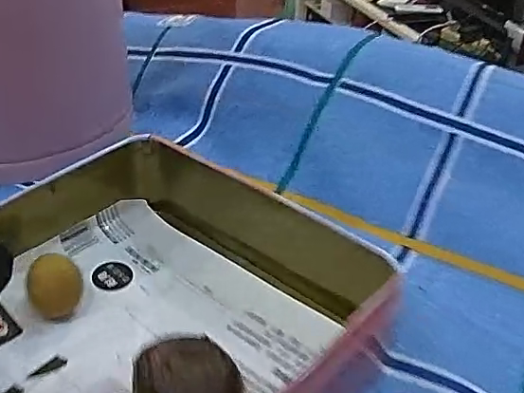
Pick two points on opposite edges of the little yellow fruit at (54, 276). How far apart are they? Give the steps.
Actual span ≈ 2.8 cm
Edge pixels: (54, 253), (54, 319)
Apparent span = 319 - 253 = 66 px
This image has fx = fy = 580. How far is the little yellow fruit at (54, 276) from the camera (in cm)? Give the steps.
Depth = focal length · actual span / apparent span = 580 · 2.8 / 66 = 24.6 cm
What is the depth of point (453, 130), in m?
0.31
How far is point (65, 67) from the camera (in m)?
0.30
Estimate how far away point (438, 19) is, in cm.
165.5
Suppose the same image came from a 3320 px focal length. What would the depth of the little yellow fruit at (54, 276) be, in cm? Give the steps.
Depth = focal length · actual span / apparent span = 3320 · 2.8 / 66 = 140.8 cm
